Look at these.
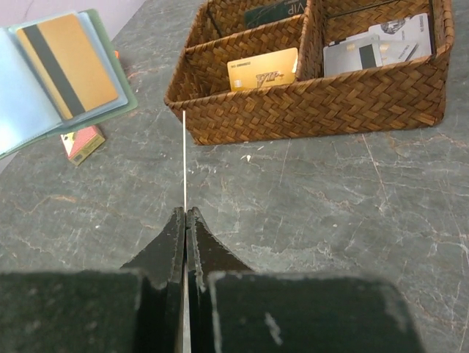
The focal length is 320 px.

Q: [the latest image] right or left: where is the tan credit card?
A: Left
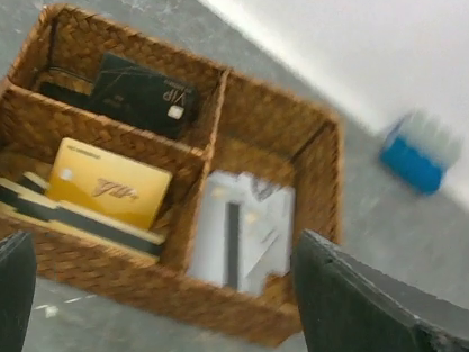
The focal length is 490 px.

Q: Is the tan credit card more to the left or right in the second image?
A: Left
